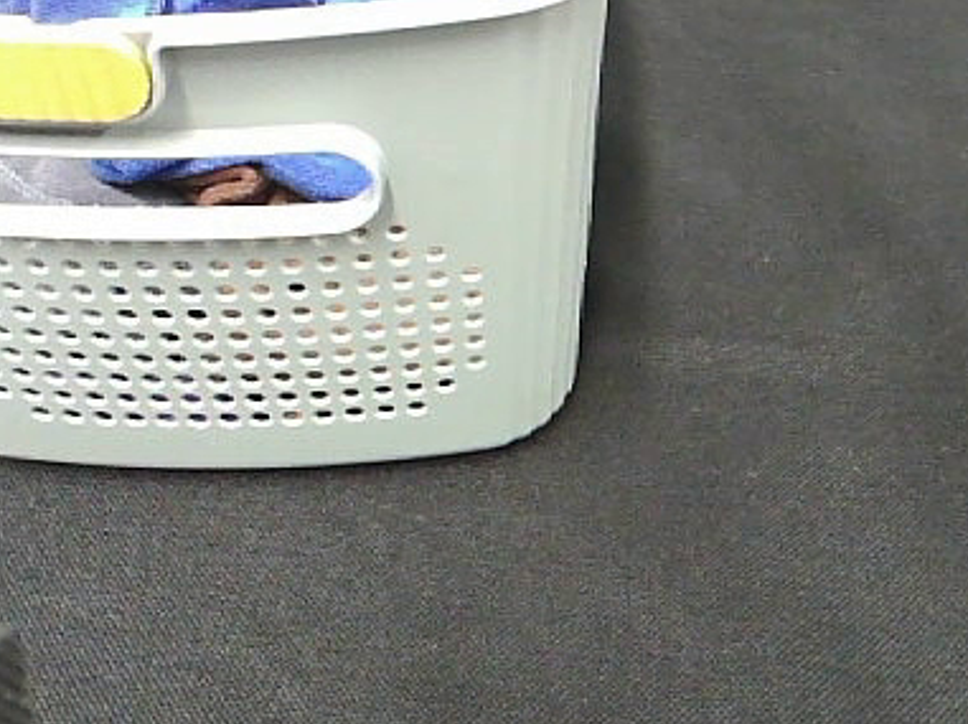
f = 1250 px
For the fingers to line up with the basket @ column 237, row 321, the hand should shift 8.4 centimeters left.
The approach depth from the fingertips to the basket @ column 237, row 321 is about 25.4 centimeters.
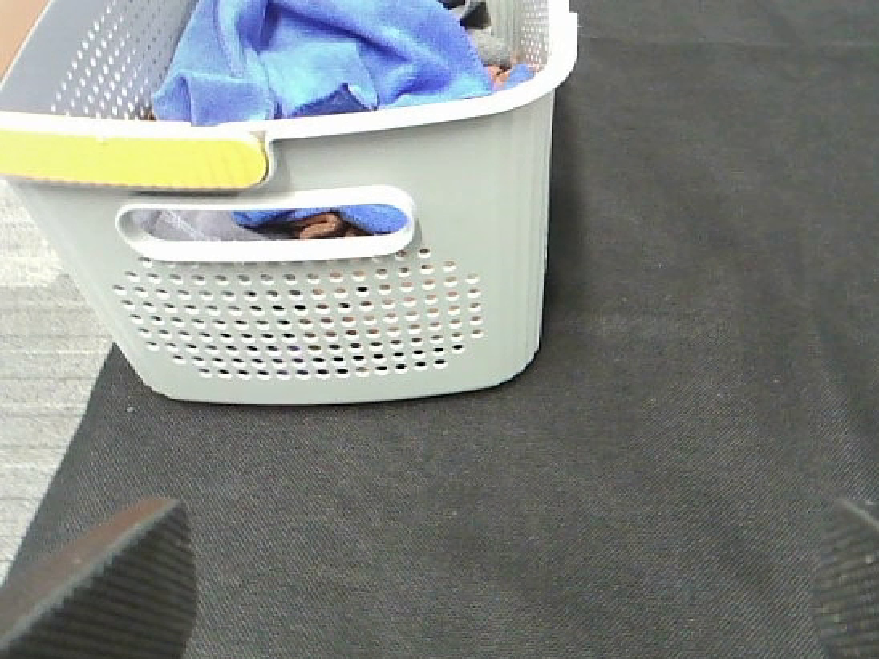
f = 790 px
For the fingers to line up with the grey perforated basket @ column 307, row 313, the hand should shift 9.2 centimeters left.
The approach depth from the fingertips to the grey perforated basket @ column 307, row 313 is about 25.4 centimeters.
